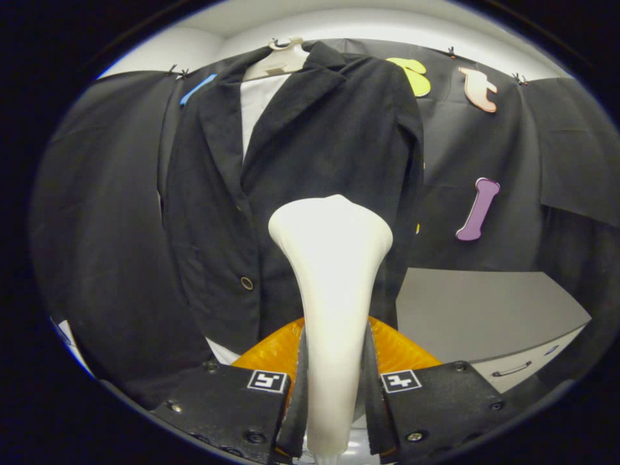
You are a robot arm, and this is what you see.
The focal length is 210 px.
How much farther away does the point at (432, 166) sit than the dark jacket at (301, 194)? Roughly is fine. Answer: 36 cm
